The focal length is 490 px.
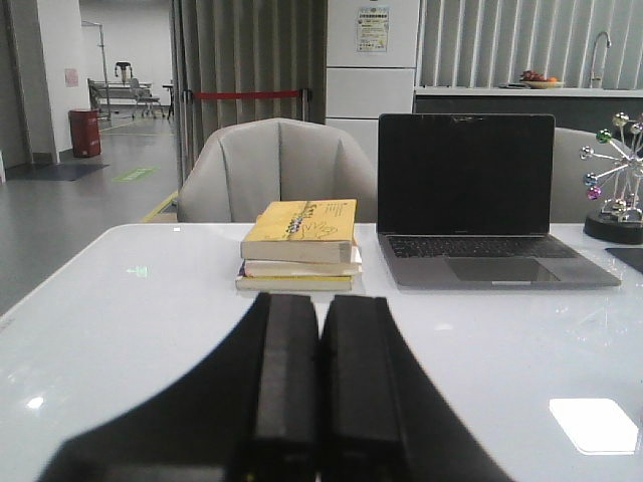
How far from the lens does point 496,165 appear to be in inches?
33.72

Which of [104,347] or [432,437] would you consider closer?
[432,437]

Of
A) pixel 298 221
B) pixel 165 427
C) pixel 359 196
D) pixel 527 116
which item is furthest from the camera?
pixel 359 196

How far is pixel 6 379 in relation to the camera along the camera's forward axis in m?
0.470

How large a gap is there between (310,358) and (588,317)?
602 millimetres

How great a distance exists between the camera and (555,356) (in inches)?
20.13

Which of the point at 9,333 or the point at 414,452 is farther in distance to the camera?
the point at 9,333

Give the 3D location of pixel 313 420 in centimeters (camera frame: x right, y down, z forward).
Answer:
(-0.1, 3.1, 7.6)

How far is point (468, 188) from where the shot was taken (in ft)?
2.828

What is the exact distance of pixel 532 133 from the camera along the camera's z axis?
0.848m

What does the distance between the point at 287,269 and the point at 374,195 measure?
21.02 inches

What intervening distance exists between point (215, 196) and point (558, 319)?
793 millimetres

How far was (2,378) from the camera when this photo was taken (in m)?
0.472

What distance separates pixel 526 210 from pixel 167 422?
0.890 metres

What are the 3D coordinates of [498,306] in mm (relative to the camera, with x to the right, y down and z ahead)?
(222, 111, 623)

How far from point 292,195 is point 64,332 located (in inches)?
29.66

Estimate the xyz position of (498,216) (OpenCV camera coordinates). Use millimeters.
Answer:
(311, -4, 872)

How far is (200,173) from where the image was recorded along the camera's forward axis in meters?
1.141

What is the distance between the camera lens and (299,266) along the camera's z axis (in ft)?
2.159

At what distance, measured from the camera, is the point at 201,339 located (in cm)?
53.8

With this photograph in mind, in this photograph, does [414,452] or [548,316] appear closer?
[414,452]

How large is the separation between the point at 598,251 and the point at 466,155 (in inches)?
10.52

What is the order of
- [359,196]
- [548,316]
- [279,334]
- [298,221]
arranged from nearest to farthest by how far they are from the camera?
[279,334] → [548,316] → [298,221] → [359,196]
